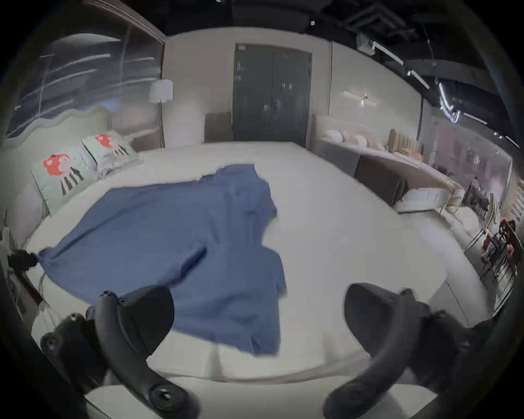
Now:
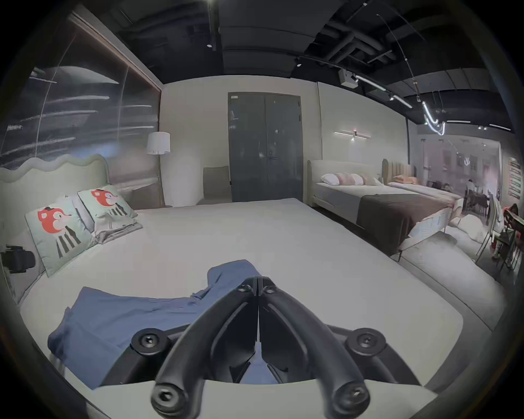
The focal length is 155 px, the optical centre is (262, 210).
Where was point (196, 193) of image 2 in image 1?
[196, 139]
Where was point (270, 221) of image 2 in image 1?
[265, 155]
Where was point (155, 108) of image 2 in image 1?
[158, 60]
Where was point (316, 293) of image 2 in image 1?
[296, 200]
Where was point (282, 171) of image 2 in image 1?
[286, 123]
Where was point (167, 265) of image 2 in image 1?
[165, 181]
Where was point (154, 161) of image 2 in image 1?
[156, 112]
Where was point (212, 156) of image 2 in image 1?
[215, 104]
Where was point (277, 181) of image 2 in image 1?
[280, 132]
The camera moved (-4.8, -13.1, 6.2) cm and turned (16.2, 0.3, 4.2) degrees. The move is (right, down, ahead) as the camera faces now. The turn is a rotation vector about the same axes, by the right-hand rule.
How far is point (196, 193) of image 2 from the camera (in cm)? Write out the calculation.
Same point in image 1: (196, 139)
Lens distortion: too large to triangulate
Depth ~ 275.9 cm
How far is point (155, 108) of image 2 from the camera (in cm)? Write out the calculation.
Same point in image 1: (158, 60)
Lens distortion: too large to triangulate
Depth ~ 206.1 cm
